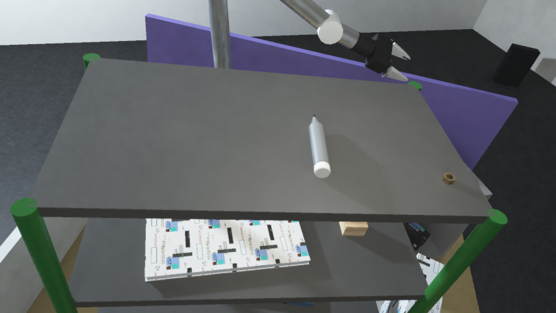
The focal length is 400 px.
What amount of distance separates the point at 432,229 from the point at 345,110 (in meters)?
0.677

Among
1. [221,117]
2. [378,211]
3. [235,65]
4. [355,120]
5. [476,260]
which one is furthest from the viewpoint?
[476,260]

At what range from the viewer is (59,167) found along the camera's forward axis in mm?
394

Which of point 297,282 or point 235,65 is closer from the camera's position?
point 297,282

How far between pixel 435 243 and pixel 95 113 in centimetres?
92.4

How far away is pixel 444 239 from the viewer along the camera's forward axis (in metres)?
1.043

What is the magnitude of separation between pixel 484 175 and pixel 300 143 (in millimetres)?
2349

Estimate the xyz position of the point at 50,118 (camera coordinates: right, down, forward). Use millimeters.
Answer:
(-1253, -207, 2217)

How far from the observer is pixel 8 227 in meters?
1.695

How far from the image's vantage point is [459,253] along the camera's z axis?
0.489 m

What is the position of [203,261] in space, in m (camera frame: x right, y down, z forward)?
(-0.098, 0.137, 0.529)

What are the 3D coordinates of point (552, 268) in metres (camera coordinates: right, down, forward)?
(1.373, 0.560, 2.013)

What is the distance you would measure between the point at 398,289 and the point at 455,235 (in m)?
0.526

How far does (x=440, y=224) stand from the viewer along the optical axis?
1.052 m

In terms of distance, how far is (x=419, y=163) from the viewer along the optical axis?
1.603 ft

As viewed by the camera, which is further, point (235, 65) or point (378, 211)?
point (235, 65)

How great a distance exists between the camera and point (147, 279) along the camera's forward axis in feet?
1.663

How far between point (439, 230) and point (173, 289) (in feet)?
2.571

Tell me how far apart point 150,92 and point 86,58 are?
0.113 m

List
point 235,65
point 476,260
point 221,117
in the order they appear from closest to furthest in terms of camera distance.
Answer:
point 221,117
point 235,65
point 476,260

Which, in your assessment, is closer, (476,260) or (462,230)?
(462,230)

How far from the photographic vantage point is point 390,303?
846 mm

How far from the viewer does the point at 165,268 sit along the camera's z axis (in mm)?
512
